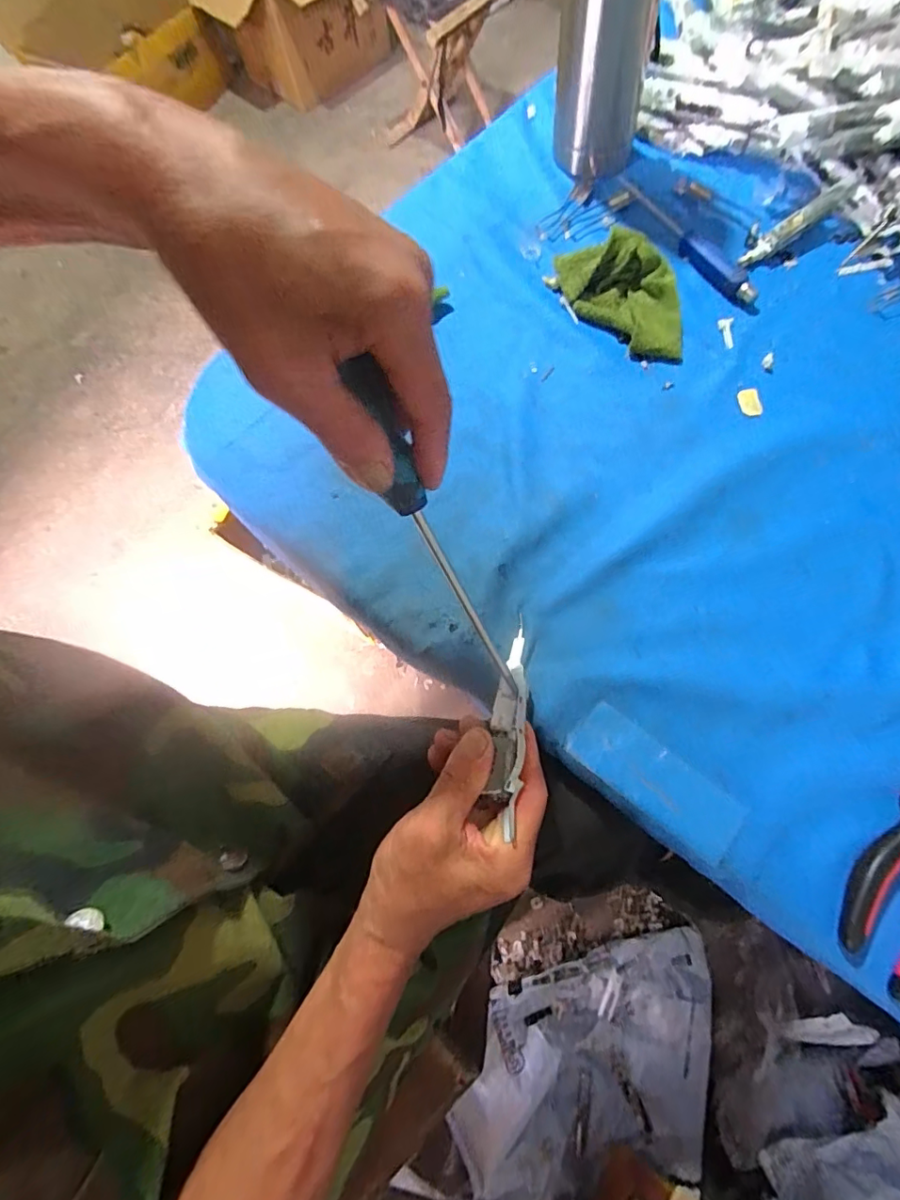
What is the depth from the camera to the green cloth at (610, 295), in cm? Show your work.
Edge pixels: (632, 229), (633, 358)
Actual size across the view: about 10.9 cm
Apparent size = sqrt((633 - 632)^2 + (358 - 229)^2) = 129 px
Focal length: about 520 px
Distance = focal length * actual size / apparent size = 520 * 10.9 / 129 = 43.9 cm
